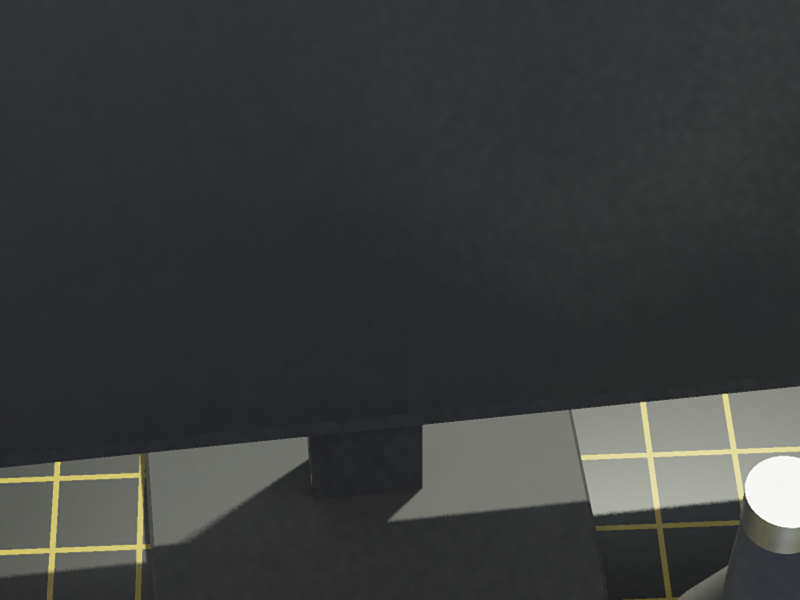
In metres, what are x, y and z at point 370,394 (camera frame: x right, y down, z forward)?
(-0.014, 0.044, 1.088)

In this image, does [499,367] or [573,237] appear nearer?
[573,237]

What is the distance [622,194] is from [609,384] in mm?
136

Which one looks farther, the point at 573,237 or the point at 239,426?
the point at 239,426

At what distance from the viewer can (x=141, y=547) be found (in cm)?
116.3

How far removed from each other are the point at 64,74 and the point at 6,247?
0.10 meters

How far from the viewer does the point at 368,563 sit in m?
1.14

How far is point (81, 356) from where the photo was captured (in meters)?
1.04

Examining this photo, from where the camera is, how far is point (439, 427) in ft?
3.92

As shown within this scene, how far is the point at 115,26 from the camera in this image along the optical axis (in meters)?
0.89

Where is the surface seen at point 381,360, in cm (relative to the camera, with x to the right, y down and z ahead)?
(-0.8, 2.8, 106.9)

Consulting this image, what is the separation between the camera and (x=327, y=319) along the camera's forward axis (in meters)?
1.04

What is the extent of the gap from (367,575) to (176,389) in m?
0.15

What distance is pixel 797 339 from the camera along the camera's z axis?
1095 millimetres

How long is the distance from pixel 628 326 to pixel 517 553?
0.471ft

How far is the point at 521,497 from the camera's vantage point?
1.17m

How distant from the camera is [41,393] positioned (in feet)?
3.47

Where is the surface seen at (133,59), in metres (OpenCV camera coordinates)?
(-0.103, -0.093, 0.901)

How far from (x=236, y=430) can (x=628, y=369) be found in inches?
7.34

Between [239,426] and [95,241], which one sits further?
[239,426]

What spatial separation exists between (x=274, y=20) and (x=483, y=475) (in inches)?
13.99
